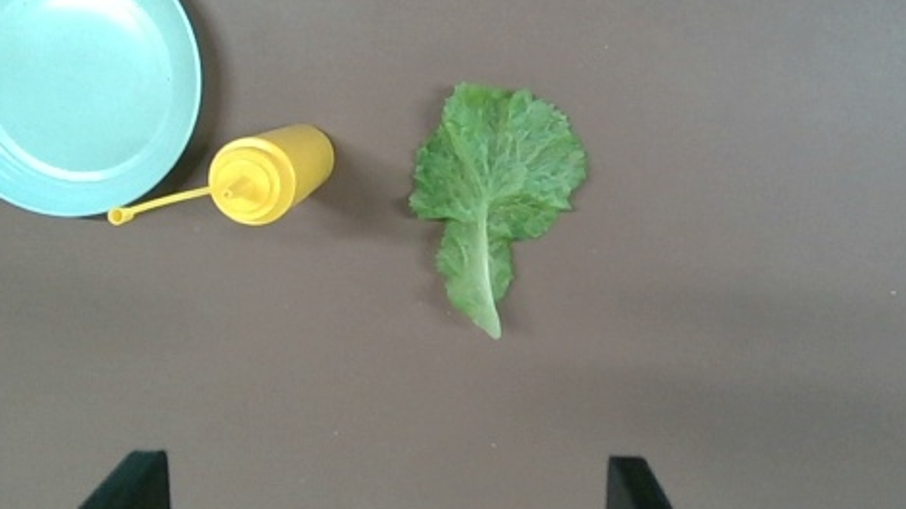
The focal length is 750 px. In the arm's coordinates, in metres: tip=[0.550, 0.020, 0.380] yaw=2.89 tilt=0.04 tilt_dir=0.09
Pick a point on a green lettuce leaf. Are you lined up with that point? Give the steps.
Green lettuce leaf: pixel (502, 164)
Going straight down, the gripper lands at: (445, 219)
Offset right in the image ~ 0.040 m
Offset up in the image ~ 0.038 m
Image right, in the arm's axes = (cos(yaw), sin(yaw)) = (cos(2.89), sin(2.89)) = (-0.969, 0.249)
Image up, in the arm's axes = (-sin(yaw), cos(yaw)) = (-0.249, -0.969)
Move = offset right * image right + offset up * image up = 0.040 * (-0.969, 0.249) + 0.038 * (-0.249, -0.969) = (-0.048, -0.027) m
Goal = tip + move = (0.550, 0.020) + (-0.048, -0.027) = (0.502, -0.007) m
Distance to move = sqrt((-0.048)**2 + (-0.027)**2) = 0.055 m
Lined up (within 0.02 m)? 0.055 >= 0.02, so no
